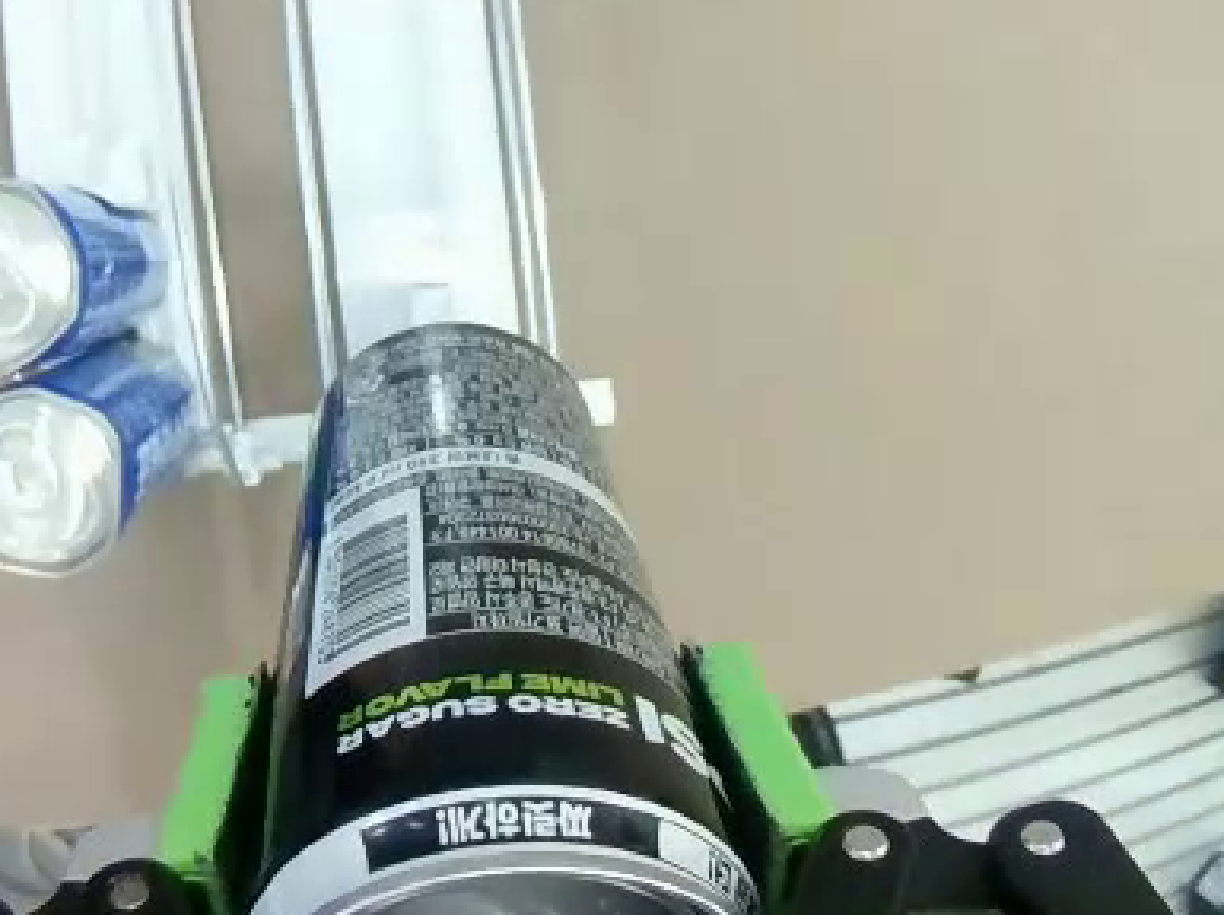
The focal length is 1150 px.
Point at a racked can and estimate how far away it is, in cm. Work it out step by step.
Position in the image: (65, 449)
Opposite edges: (37, 375), (111, 544)
Apparent size = sqrt((111 - 37)^2 + (544 - 375)^2) = 184 px
Physical size: about 4.8 cm
Distance = focal length * physical size / apparent size = 1150 * 4.8 / 184 = 30.0 cm
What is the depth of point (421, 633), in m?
0.121
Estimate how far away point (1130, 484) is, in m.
0.460
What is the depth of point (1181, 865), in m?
0.647
